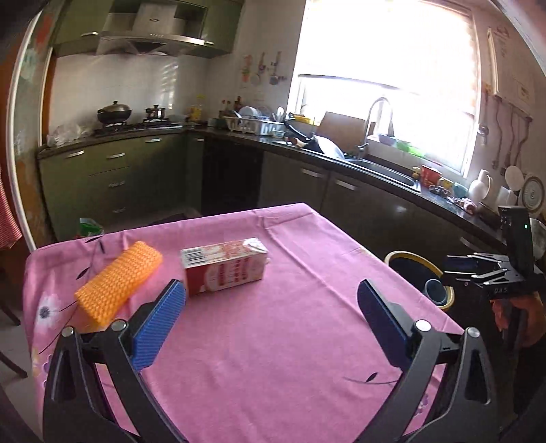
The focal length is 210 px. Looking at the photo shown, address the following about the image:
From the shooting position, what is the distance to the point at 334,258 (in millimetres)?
373

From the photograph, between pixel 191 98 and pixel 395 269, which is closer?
pixel 395 269

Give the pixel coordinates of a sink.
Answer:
(386, 171)

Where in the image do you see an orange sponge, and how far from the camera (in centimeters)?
(119,283), 20.1 centimeters

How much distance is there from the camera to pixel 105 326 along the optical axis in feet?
0.533

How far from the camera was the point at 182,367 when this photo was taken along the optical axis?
160mm

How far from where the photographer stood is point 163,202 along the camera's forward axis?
1.675 metres

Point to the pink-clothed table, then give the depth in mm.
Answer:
(273,357), 192 mm

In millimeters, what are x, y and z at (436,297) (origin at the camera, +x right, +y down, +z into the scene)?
(464, 206, 421)

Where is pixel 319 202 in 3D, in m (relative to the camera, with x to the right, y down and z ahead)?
(0.230, -0.101, 0.975)

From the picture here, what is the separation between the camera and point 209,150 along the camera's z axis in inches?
55.87

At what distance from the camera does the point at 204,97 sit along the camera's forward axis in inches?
75.93

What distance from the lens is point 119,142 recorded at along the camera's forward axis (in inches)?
45.34

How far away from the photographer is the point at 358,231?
880 mm

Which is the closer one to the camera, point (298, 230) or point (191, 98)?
point (298, 230)

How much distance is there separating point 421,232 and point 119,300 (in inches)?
36.64

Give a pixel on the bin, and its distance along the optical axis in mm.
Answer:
(420, 276), 501 mm

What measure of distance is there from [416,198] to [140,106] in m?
2.248

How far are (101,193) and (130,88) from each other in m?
1.049

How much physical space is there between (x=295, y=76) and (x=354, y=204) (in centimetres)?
125.5

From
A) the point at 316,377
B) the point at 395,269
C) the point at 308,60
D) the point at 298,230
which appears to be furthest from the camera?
the point at 308,60

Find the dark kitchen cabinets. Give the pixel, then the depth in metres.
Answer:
(341, 191), 0.883 metres
